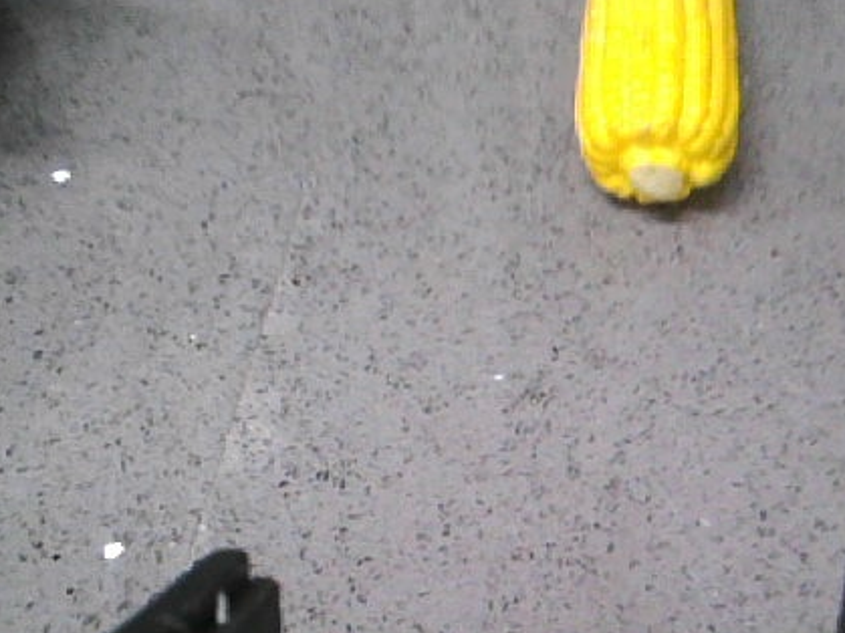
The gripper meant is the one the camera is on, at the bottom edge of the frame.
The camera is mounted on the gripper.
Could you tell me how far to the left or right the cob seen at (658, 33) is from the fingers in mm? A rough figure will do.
33 mm to the right
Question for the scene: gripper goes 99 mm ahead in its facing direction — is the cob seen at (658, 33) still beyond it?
Yes
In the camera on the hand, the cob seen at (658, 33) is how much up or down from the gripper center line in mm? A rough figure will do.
52 mm up
